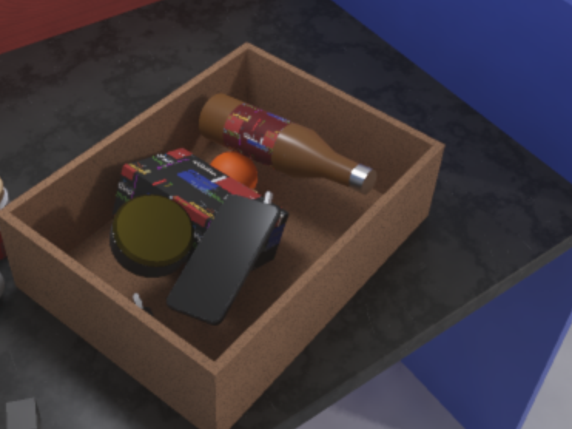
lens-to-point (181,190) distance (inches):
37.3
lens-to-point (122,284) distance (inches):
38.2
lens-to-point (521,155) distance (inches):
45.5
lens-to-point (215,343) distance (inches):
36.4
